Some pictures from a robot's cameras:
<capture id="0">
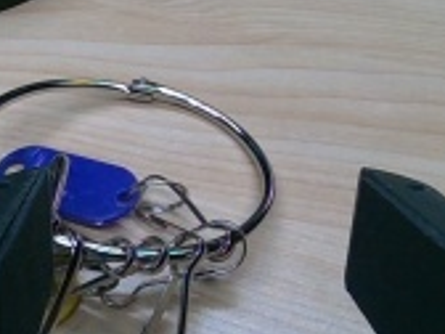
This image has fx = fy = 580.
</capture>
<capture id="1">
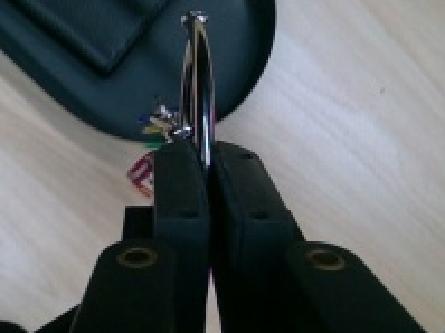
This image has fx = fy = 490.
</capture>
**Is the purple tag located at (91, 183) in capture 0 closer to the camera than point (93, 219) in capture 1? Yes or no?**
Yes

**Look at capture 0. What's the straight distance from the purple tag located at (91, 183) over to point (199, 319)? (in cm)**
5.0

